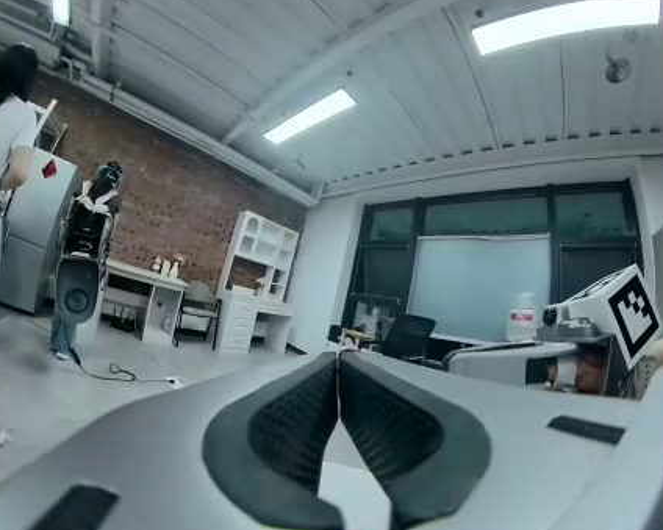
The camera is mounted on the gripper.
### Distance of the point at 357,335 relative to the point at 344,232?
(A) 5.5 feet
(B) 9.6 feet
A

### i need the depth for the point at 412,193
(A) 22.2 feet
(B) 10.3 feet
B

### So is the point at 541,243 further from the camera than 3 feet, would you say?
(A) Yes
(B) No
A

### How far into the scene is the point at 313,346, counting from the camera?
(A) 5.3 feet
(B) 2.5 feet
(C) 11.1 feet
C

### distance from camera to the point at 266,143?
(A) 15.6 feet
(B) 10.0 feet
B

### What's the camera's distance to the point at 344,232?
(A) 21.7 feet
(B) 11.7 feet
B

### Report the point-to-point distance between the point at 379,216 and the point at 266,143.
(A) 2.9 feet
(B) 10.2 feet
(C) 4.4 feet
(D) 6.7 feet
D

### The point at 379,216 closer than 6 feet to the lens?
(A) No
(B) Yes
A

